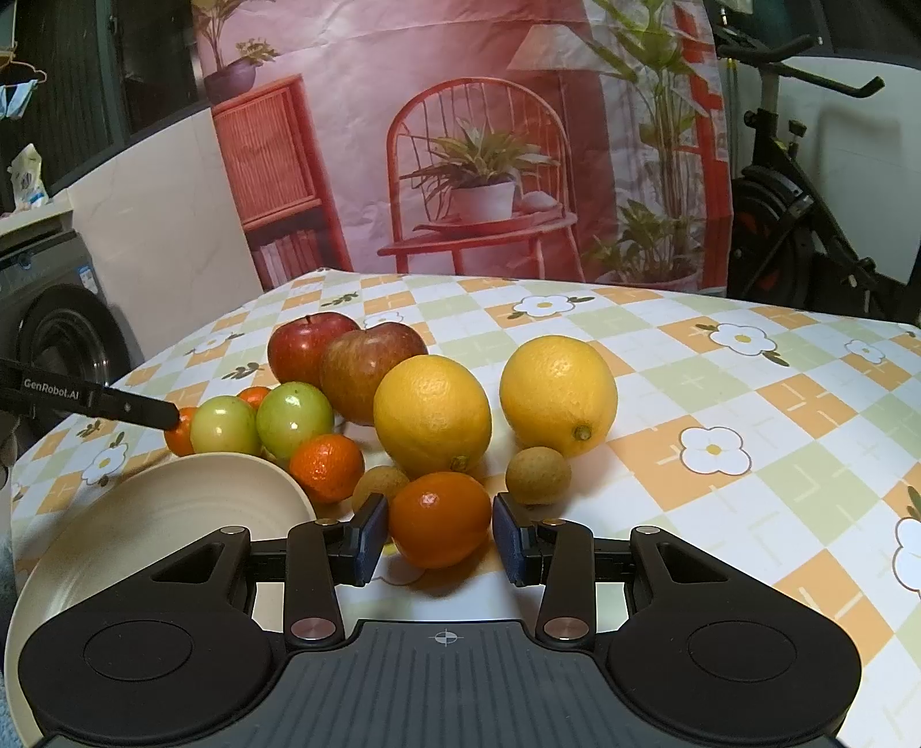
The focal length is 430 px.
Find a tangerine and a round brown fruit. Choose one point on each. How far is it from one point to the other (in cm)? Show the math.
Tangerine: at (439, 518), depth ≈ 13.3 cm
Round brown fruit: at (360, 359), depth ≈ 23.1 cm
Offset in the image plane ≈ 7.4 cm
Depth offset = 23.1 − 13.3 = 9.8 cm
Distance = √(offset in the image plane² + depth offset²) = √(7.4² + 9.8²) = 12.3 cm
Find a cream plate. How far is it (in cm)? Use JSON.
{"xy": [161, 510], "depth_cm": 21.0}
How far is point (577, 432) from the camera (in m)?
0.175
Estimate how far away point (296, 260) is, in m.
0.870
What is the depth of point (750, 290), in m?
1.011
